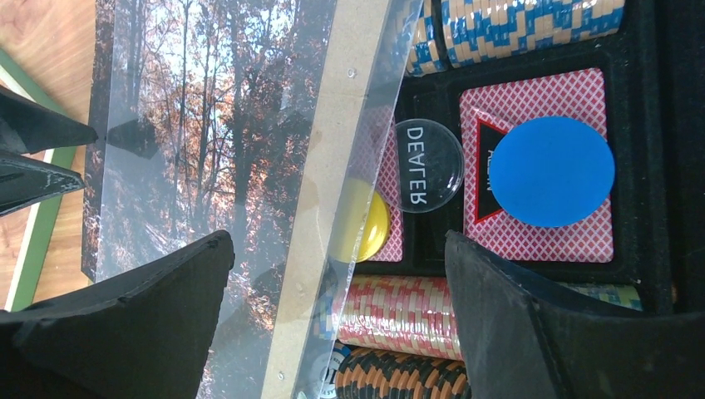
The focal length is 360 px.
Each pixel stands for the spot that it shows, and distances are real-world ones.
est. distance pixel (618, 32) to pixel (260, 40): 17.1 centimetres
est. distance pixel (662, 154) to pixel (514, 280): 9.3 centimetres
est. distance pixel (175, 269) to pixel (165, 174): 20.7 centimetres
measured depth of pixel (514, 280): 9.1 centimetres
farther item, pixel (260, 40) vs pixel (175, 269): pixel (260, 40)
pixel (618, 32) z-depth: 14.1 centimetres
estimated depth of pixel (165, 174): 28.0 centimetres
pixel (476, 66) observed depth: 17.2 centimetres
